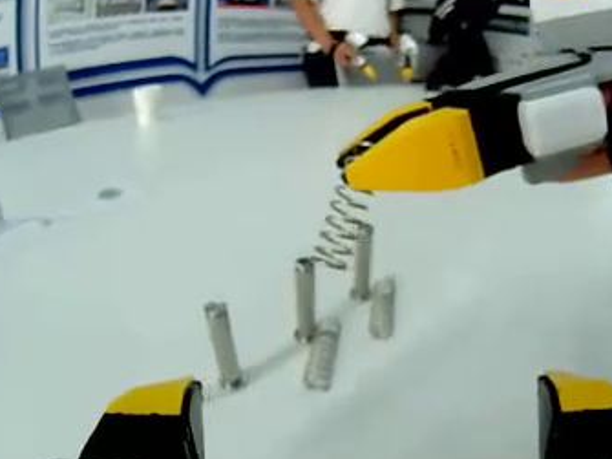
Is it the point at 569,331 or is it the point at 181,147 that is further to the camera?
the point at 181,147

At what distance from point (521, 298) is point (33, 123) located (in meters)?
1.869

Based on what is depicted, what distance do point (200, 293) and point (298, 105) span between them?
82.2cm

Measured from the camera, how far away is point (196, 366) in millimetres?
224

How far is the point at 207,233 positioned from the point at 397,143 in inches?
11.12

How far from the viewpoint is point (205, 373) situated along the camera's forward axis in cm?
21.9

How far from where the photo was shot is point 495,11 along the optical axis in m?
1.901

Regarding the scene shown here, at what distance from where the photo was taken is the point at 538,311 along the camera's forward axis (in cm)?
25.5

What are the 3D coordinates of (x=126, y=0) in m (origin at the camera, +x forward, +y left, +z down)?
(1.676, 1.024, -1.189)

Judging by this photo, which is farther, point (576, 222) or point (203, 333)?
point (576, 222)

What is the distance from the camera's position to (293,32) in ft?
7.956

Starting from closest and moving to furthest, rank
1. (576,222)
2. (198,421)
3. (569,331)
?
(198,421), (569,331), (576,222)

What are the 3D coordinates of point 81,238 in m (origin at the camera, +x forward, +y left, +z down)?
(0.360, 0.238, 0.014)

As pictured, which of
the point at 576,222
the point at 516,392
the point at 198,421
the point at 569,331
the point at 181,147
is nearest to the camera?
the point at 198,421

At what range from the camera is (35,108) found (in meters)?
1.395

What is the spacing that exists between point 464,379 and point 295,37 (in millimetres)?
2666

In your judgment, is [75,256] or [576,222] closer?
[75,256]

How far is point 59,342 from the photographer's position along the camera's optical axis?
0.752 ft

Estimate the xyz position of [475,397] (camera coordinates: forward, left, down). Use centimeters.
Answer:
(19.4, -9.4, 10.0)

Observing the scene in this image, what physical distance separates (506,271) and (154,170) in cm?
48.1

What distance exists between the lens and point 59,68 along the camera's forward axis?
4.932ft

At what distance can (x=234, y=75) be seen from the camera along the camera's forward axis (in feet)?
7.592

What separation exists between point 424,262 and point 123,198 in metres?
0.363
